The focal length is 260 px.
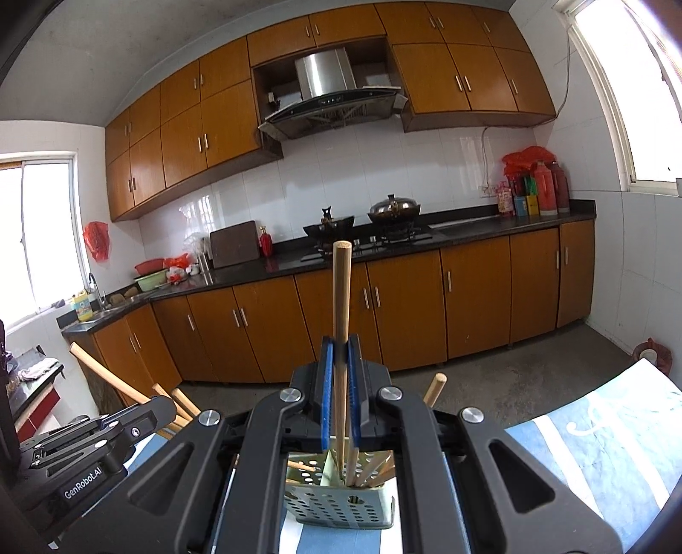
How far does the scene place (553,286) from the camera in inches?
47.07

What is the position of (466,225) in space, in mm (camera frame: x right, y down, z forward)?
(787, -320, 1490)

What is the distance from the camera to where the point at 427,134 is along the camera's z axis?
5.244 feet

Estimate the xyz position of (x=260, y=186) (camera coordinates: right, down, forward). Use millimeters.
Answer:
(-596, -673, 1819)

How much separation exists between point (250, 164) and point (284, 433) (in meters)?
1.90

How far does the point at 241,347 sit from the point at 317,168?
4.252 feet

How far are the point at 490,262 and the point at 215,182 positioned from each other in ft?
6.58

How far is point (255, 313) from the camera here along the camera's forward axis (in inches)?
56.26

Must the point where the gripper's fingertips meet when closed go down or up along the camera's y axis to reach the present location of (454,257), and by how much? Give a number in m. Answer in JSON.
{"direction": "up", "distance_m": 0.134}

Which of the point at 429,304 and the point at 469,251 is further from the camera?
the point at 429,304

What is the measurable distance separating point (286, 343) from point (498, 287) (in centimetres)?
123.1

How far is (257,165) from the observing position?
175.5cm

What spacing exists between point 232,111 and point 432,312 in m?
1.72

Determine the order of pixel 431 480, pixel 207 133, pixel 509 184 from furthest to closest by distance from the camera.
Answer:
pixel 509 184 > pixel 207 133 > pixel 431 480

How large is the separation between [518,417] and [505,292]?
67.9cm

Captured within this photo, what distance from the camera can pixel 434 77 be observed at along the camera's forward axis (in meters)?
1.17

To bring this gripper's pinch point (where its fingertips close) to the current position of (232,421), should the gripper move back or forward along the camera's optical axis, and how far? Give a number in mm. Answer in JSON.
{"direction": "back", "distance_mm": 60}

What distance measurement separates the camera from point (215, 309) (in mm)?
1454

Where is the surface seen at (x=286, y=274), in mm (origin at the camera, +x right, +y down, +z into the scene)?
(-283, -12, 1354)

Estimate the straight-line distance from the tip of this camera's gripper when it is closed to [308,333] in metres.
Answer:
1.34

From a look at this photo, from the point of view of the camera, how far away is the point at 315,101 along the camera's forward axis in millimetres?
1201

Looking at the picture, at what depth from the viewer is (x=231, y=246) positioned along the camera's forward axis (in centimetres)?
187.2

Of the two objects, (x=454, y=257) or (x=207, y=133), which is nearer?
(x=454, y=257)

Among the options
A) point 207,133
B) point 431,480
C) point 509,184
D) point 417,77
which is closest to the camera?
point 431,480

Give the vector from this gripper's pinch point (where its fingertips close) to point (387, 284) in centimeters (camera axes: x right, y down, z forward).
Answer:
(23.5, -0.1, 118.3)

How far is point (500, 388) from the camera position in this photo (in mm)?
1096
